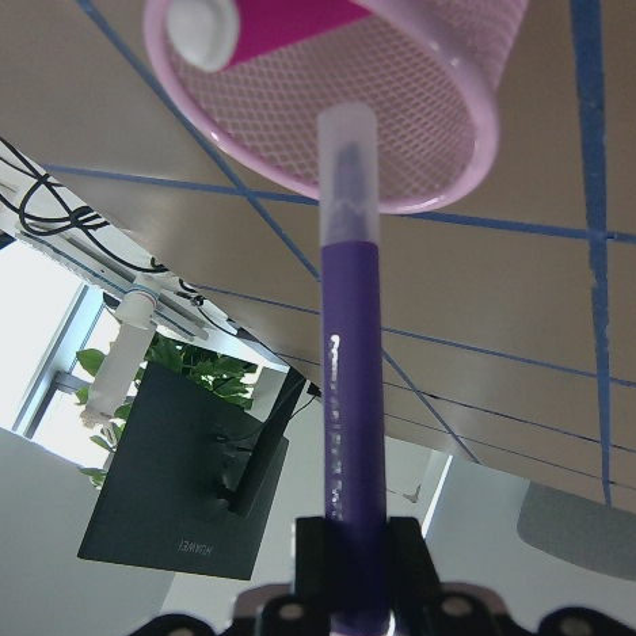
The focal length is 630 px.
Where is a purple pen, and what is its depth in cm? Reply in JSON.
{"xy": [347, 125], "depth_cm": 15.8}
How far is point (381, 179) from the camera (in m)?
0.19
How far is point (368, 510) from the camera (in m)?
0.14
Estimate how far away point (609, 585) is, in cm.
207.6
